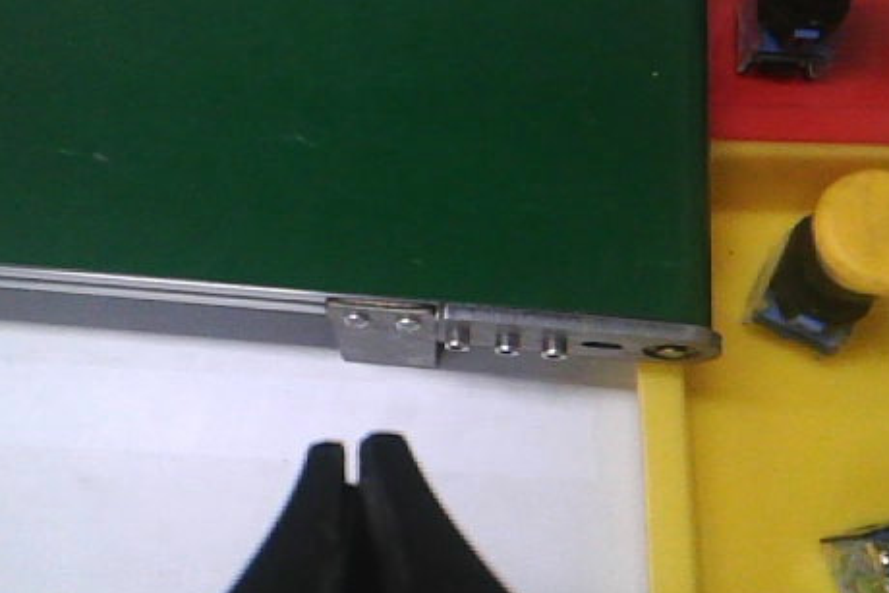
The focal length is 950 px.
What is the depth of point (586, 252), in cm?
27.8
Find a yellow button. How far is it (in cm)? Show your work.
Position in the image: (886, 228)
Edges: (885, 170), (885, 296)
Apparent size = 296 - 170 = 126 px
True size ~ 3.6 cm
Distance = focal length * true size / apparent size = 950 * 3.6 / 126 = 27.1 cm
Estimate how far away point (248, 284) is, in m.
0.282
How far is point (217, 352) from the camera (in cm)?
34.8
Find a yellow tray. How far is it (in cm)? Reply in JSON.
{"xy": [787, 445], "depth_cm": 32.3}
